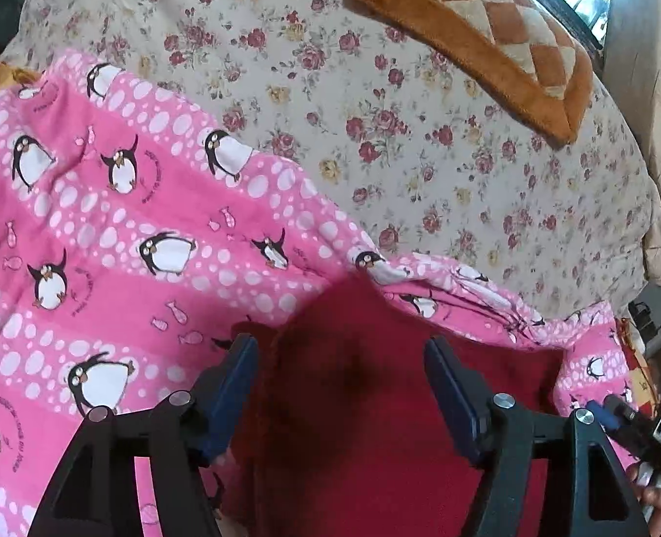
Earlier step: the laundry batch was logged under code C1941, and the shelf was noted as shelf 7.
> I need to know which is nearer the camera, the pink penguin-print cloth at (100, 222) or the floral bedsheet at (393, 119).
the pink penguin-print cloth
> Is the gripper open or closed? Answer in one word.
Open
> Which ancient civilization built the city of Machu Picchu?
The Inca
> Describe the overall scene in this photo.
A dark red piece of fabric lies in front of the gripper, next to a bright pink cloth printed with cartoon animals. Behind them is a pale surface covered in a flower pattern, with a brown-edged checked item at the top. Part of a hand and a dark device can be seen at the right edge.
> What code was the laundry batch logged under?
The laundry batch was logged under code C1941.
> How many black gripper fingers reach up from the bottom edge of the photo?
Two black gripper fingers reach up from the bottom edge.
